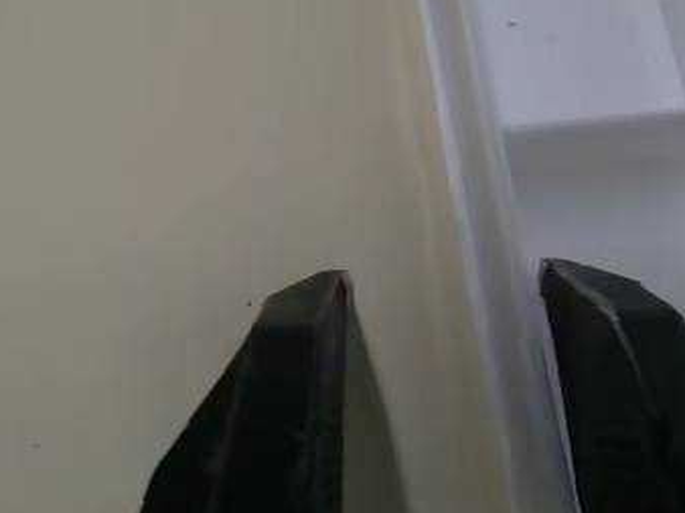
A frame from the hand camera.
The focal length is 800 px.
Query: For point (333, 96) and point (592, 392), how much farther from the camera is the first?
Result: 35 millimeters
Query: For point (345, 163) and point (163, 511), how much farther from the camera is the first?
Result: 46 millimeters
Query: Compute the depth of point (246, 384) in camera coordinates.
Result: 74 millimeters
Query: Point (430, 203) is how far from the camera?
Result: 103 millimeters
Query: how far away is point (669, 347) from the camera in this shot
Result: 72 millimeters
